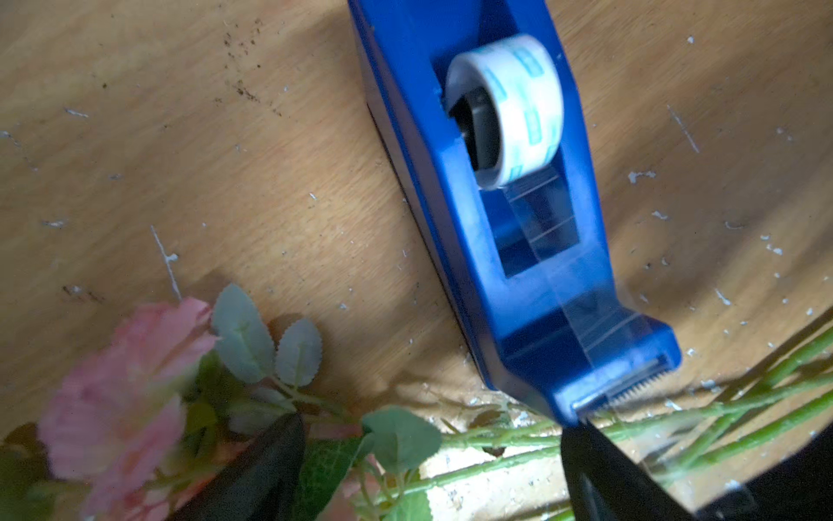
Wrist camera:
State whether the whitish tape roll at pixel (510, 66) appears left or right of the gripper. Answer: Right
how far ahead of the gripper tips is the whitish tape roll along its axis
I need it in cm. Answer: About 2.8 centimetres
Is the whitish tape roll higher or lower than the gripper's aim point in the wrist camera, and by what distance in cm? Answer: 9.7 centimetres up
